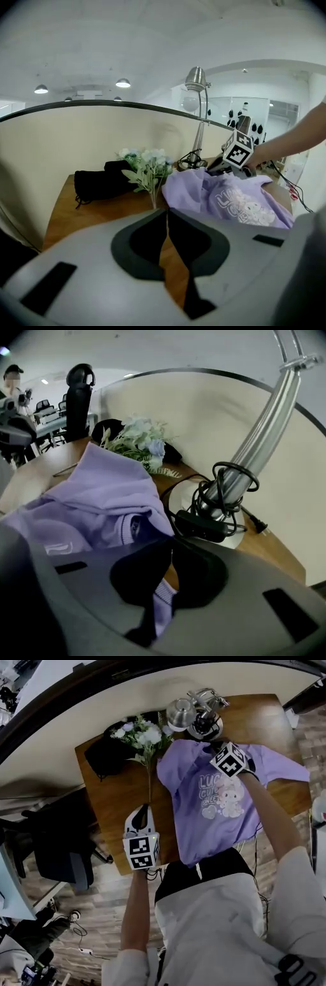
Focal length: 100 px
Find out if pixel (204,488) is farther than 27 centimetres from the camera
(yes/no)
no
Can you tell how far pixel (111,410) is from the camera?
It's 49.8 centimetres away.
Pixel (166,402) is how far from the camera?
Roughly 22.2 centimetres from the viewpoint.
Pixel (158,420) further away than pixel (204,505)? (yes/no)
yes
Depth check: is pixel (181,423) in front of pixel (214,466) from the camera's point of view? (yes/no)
no
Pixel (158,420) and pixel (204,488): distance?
28.2 centimetres
